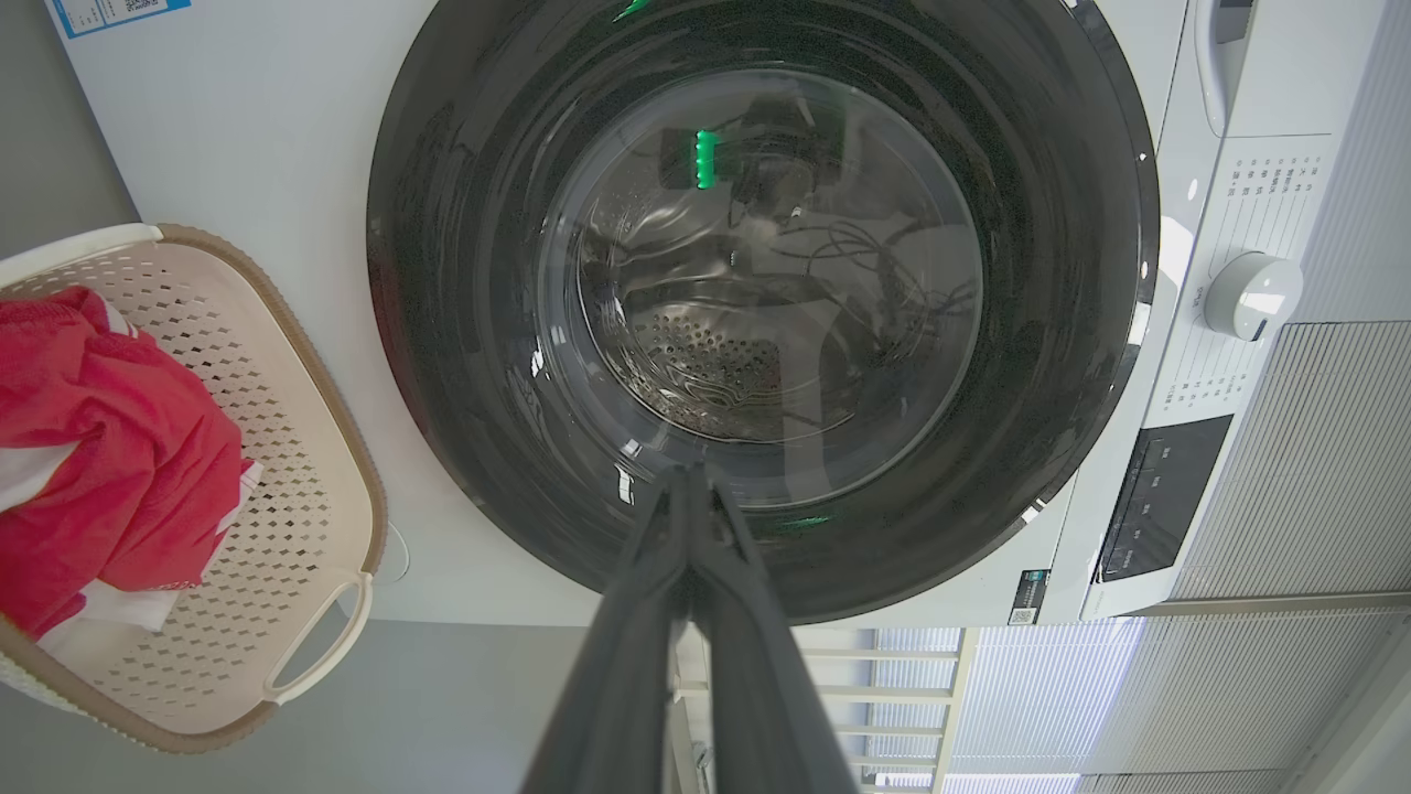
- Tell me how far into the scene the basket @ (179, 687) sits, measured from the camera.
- 31.6 cm
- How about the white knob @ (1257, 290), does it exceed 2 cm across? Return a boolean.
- true
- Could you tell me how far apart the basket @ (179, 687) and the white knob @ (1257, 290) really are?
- 68.7 cm
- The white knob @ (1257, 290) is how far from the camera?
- 29.0 cm
